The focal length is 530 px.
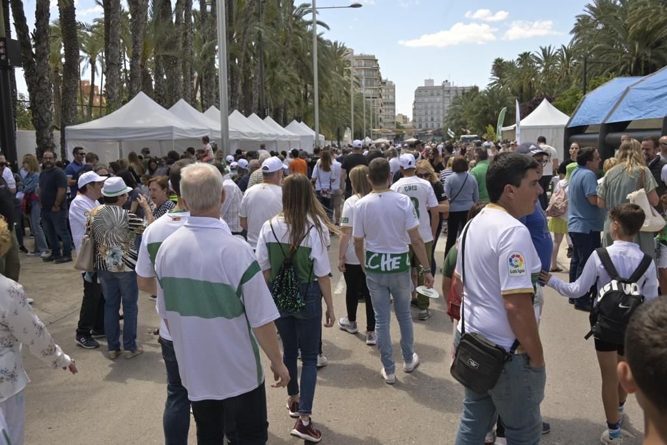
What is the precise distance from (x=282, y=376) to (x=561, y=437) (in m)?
2.17

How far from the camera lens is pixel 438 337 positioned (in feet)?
18.8

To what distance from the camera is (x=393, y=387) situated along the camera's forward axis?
4527 millimetres

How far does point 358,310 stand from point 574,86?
41285mm

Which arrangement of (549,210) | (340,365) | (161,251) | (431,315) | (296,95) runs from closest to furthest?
(161,251)
(340,365)
(431,315)
(549,210)
(296,95)

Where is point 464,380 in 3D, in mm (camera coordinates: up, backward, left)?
(-773, -2586, -640)

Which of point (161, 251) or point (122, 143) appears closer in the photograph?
point (161, 251)

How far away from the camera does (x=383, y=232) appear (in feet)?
15.1

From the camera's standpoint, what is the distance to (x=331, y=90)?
4628 cm

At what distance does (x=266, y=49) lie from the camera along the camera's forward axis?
33.1 metres

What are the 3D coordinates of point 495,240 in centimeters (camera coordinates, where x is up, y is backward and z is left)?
(-8, -250, -77)

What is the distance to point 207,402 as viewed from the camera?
8.78ft

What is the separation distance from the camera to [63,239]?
953 centimetres

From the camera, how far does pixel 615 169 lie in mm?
5965

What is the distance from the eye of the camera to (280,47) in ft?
112

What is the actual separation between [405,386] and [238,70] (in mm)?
28220

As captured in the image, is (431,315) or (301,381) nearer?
(301,381)

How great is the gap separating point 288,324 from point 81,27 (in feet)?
111

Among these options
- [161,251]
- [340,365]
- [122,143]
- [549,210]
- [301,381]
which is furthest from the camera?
[122,143]

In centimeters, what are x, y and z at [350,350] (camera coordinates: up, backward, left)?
(-131, -543, -17)

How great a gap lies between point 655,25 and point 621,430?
30.0m

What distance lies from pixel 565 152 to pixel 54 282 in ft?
45.1

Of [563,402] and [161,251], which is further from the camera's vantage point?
[563,402]
